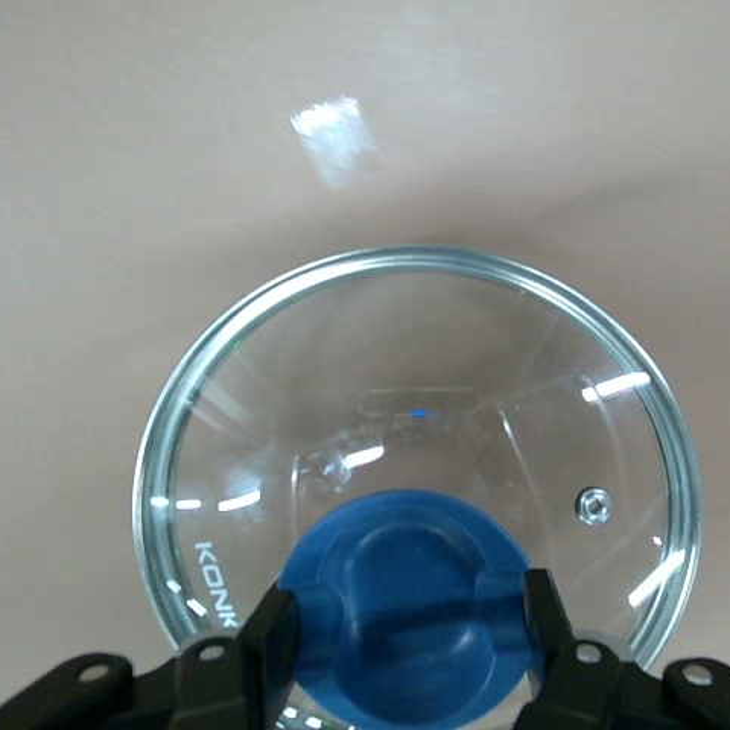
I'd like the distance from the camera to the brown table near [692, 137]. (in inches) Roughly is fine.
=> 10
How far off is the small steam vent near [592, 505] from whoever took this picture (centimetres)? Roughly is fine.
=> 26
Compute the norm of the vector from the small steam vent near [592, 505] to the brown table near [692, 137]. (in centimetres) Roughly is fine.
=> 16
